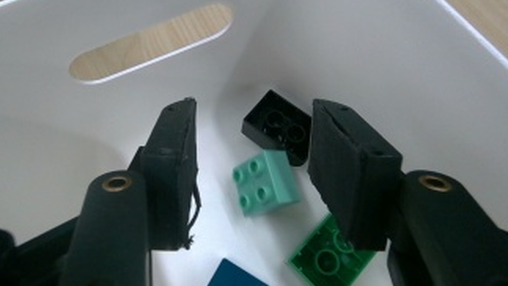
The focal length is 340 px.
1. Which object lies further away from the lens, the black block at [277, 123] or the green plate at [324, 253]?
the black block
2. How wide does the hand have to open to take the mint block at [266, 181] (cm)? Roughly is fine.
4 centimeters
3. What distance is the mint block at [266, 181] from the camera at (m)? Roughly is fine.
0.20 meters
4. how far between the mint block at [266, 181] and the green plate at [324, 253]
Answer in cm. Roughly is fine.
5 centimeters
